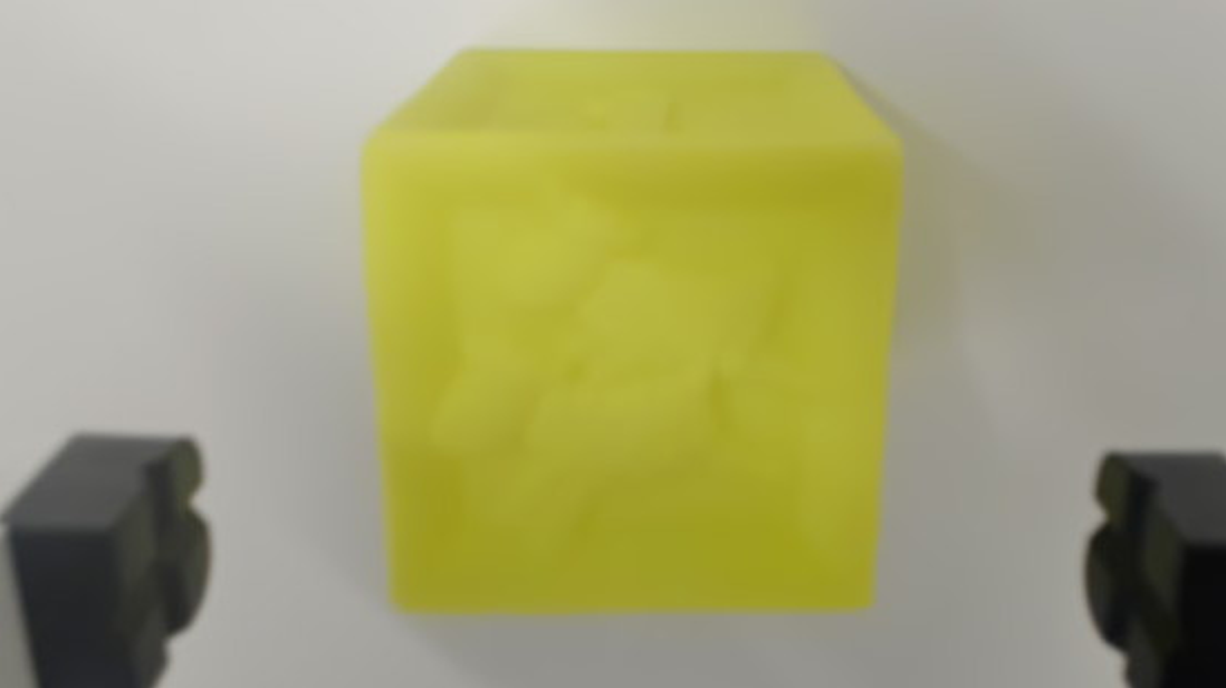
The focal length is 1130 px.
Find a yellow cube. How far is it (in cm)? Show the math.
Pixel: (633, 246)
Edge pixels: (374, 331), (887, 331)
Size in the image = 887 − 374 = 513 px
Physical size ≈ 5.4 cm
Distance = focal length × physical size ÷ size in the image = 1130 × 5.4 ÷ 513 = 11.9 cm
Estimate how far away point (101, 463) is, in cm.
9.7
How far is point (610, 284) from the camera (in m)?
0.118
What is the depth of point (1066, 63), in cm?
16.4
